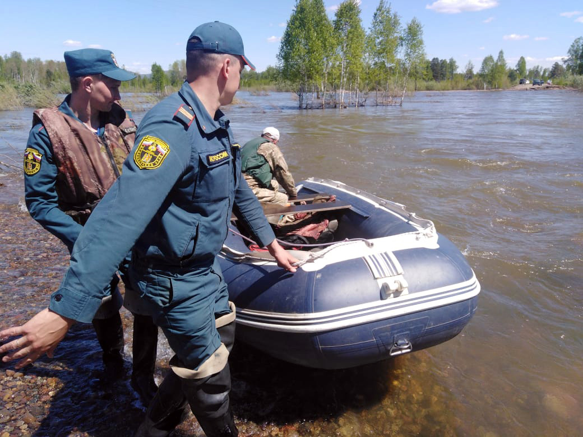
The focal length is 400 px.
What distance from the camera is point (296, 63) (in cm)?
3228

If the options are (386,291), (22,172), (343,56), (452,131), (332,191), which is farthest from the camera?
(343,56)

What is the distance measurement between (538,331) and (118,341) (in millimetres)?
3554

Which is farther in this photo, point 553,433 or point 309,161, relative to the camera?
point 309,161

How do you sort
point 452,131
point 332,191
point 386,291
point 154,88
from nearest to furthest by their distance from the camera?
point 386,291, point 332,191, point 452,131, point 154,88

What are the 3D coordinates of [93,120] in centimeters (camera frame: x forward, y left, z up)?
(212, 104, 52)

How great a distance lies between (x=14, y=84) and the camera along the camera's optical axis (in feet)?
120

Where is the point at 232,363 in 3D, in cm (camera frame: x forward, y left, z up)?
(297, 44, -107)

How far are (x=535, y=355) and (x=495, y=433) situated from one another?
1117 millimetres

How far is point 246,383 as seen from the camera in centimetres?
277

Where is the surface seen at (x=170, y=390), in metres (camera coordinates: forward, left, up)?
(1.74, 0.52, -0.74)

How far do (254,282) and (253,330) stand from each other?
305 millimetres

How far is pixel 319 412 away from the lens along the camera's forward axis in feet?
8.43

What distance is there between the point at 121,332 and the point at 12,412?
26.7 inches

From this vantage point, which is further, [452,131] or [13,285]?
[452,131]

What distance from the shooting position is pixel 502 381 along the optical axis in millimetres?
3049

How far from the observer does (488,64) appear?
76.6 m

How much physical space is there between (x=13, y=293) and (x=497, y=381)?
4089 millimetres

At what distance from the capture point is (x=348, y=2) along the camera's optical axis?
1240 inches

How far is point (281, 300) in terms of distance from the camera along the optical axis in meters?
2.40

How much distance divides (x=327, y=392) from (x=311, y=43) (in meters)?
31.8

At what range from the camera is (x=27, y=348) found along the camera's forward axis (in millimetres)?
1005

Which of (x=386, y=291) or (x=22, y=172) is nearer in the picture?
(x=386, y=291)
